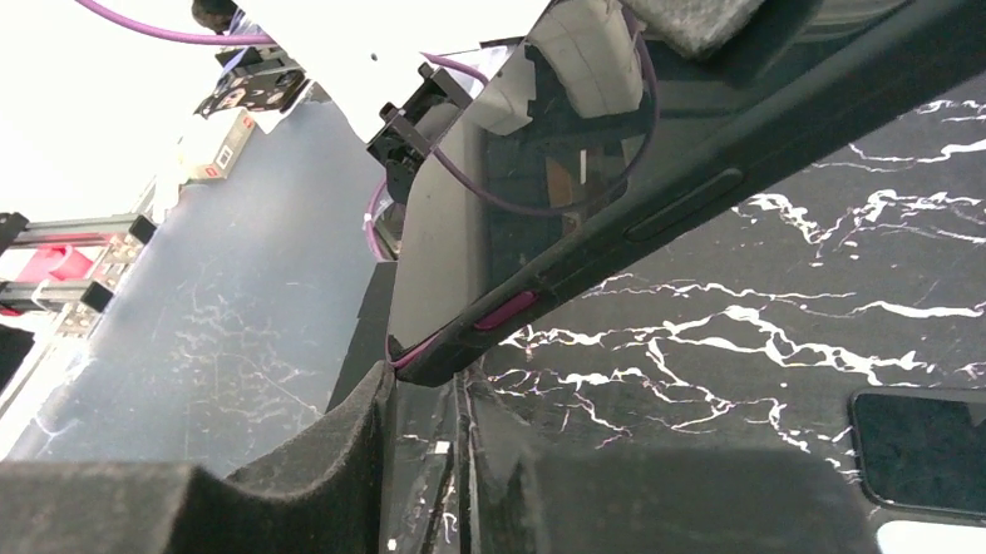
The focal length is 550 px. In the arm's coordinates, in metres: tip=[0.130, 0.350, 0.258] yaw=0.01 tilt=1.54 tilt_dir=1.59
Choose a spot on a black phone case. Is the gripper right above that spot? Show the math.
Black phone case: pixel (917, 55)
Going straight down, the gripper lands at: (426, 370)
Offset right in the image ≈ 0.083 m
Offset up in the image ≈ -0.027 m (measured in the arm's xy plane; from this camera angle, the point appears above the landing spot)
Image right, in the arm's axes = (cos(yaw), sin(yaw)) = (cos(0.01), sin(0.01)) = (1.000, 0.010)
Image up, in the arm's axes = (-sin(yaw), cos(yaw)) = (-0.010, 1.000)
Move = offset right * image right + offset up * image up = 0.083 * (1.000, 0.010) + (-0.027) * (-0.010, 1.000) = (0.083, -0.026) m
Goal = tip + move = (0.130, 0.350) + (0.083, -0.026) = (0.213, 0.324) m
Length of the move = sqrt(0.083^2 + (-0.026)^2) = 0.087 m
Lined up (within 0.02 m)? 0.087 >= 0.02, so no
